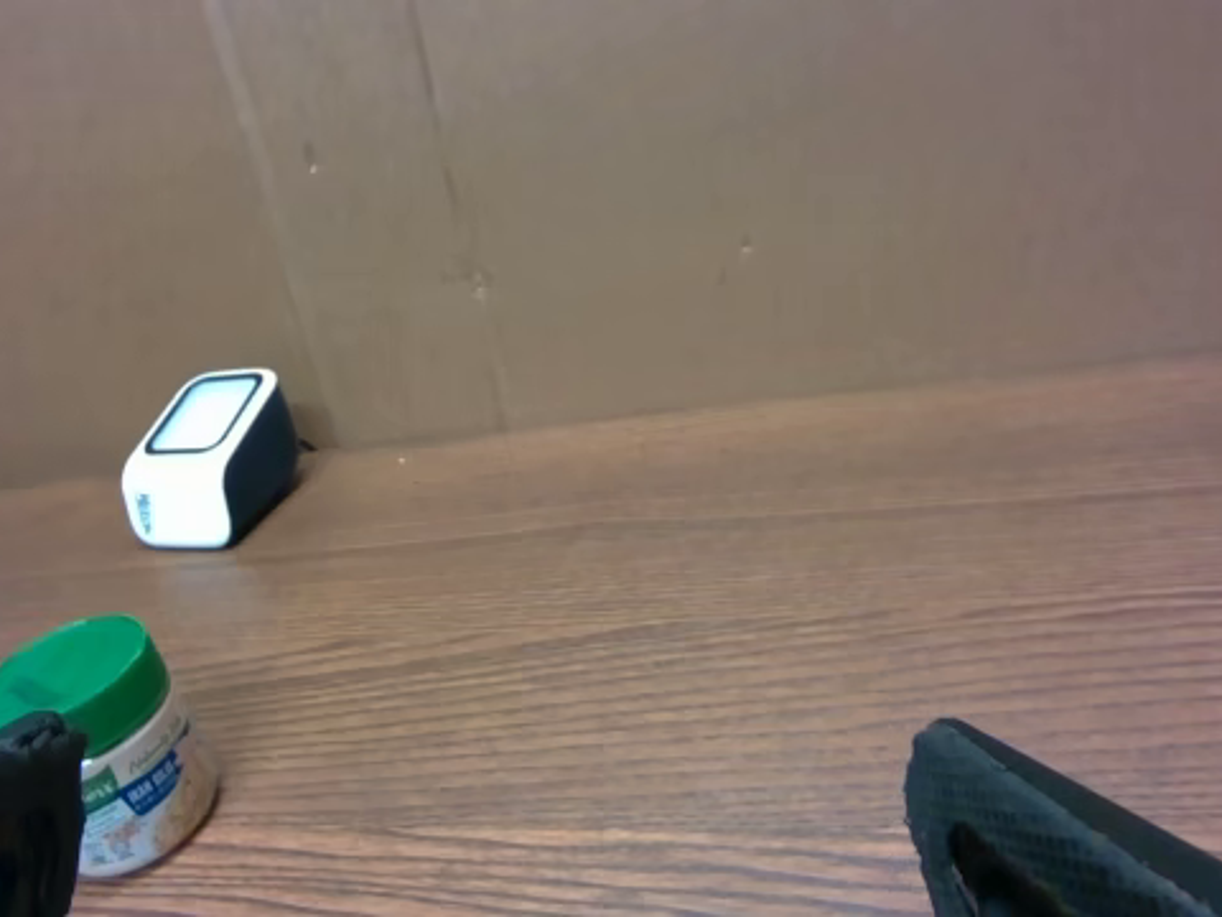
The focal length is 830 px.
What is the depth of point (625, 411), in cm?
64.0
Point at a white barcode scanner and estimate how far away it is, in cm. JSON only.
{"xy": [207, 475], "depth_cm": 55.2}
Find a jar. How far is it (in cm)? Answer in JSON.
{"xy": [90, 673], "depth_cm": 31.3}
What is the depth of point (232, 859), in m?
0.327
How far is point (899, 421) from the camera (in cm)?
54.2
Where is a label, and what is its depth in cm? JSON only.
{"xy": [146, 780], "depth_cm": 31.8}
